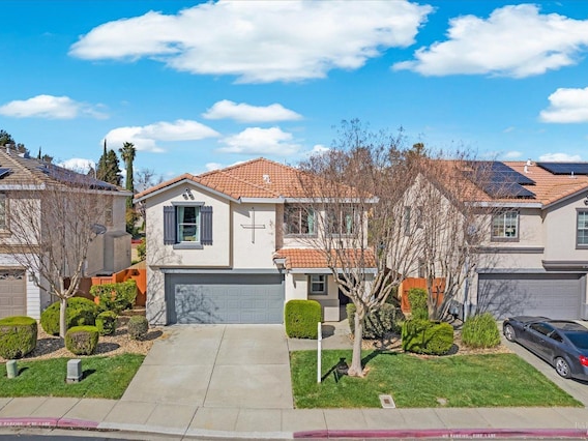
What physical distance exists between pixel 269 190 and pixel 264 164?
431 centimetres

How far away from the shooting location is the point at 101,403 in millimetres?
12085

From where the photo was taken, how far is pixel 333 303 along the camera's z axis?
20015mm

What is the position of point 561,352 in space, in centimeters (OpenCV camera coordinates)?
(809, 399, 1445)

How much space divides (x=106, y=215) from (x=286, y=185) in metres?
10.2

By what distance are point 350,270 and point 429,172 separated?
5144 millimetres

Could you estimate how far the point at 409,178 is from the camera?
48.1 ft

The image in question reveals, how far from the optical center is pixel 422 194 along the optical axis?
17074 millimetres

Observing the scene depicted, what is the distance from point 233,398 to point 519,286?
13.5m

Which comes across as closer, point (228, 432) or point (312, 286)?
point (228, 432)

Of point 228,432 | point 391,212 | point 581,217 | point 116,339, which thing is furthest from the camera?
point 581,217

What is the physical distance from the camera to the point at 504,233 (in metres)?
19.7

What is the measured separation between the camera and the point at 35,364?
14.1 meters

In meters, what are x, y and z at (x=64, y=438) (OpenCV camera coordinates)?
(-5.23, 4.97, 10.55)

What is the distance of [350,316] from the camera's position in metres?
18.3

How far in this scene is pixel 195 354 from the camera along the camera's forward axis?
15685mm

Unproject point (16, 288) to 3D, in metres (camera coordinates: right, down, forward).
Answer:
(-11.31, 2.76, 18.75)

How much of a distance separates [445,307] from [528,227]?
519 centimetres

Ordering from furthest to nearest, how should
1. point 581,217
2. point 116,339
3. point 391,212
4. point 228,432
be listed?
point 581,217 → point 116,339 → point 391,212 → point 228,432

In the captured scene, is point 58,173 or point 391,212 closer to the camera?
point 391,212

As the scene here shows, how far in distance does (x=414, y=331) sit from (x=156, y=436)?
28.9 ft

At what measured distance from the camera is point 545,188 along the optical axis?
20.9 metres

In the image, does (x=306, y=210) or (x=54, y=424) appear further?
(x=306, y=210)
